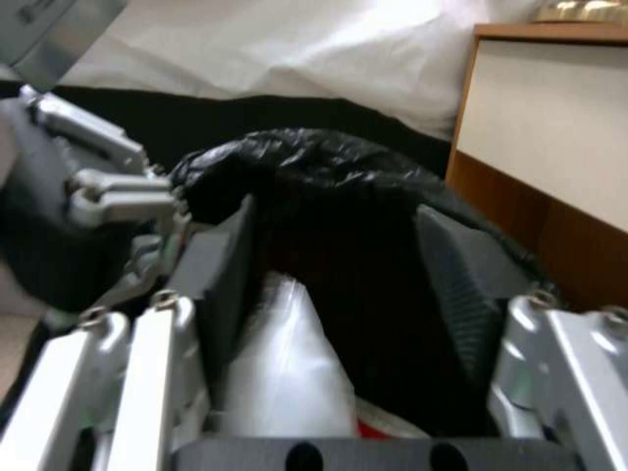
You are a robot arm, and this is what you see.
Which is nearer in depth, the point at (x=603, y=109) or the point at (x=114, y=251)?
the point at (x=114, y=251)
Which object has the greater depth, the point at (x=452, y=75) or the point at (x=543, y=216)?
the point at (x=543, y=216)
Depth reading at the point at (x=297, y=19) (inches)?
19.3 inches
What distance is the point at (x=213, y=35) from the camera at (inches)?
18.4 inches
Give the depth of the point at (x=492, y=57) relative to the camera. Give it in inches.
20.6 inches
